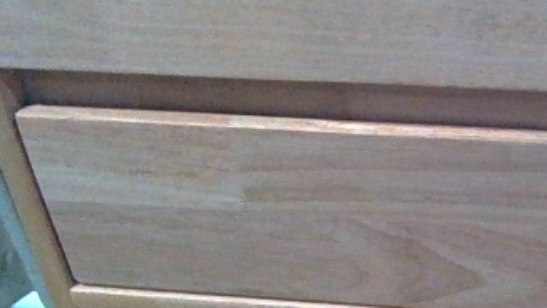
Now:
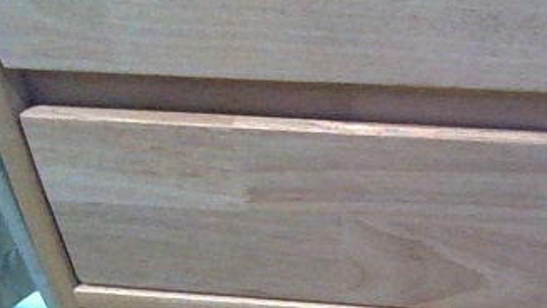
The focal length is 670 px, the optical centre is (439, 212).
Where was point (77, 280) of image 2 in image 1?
[74, 280]
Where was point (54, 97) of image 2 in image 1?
[49, 97]
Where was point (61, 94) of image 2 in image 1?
[56, 94]
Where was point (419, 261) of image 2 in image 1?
[415, 261]
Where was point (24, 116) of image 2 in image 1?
[19, 115]
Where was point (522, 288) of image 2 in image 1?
[519, 287]
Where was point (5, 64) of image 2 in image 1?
[1, 64]
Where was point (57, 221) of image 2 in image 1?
[53, 221]
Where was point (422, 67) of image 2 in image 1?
[418, 66]
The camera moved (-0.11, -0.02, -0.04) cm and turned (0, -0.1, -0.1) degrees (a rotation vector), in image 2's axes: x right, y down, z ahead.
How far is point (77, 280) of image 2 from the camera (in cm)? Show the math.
In image 1: (74, 280)
Lens distortion: small
Corrected for the turn = (74, 280) rotated by (0, 0.1, 0.1) degrees = (75, 279)
Shift in x = 75 - 77 = -2 px, too small to triangulate
Depth ~ 46.7 cm
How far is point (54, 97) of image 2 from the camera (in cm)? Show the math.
In image 1: (49, 97)
Lens distortion: small
Corrected for the turn = (49, 97) rotated by (0, 0.1, 0.1) degrees = (51, 96)
Shift in x = 51 - 54 = -3 px, too small to triangulate
Depth ~ 40.2 cm
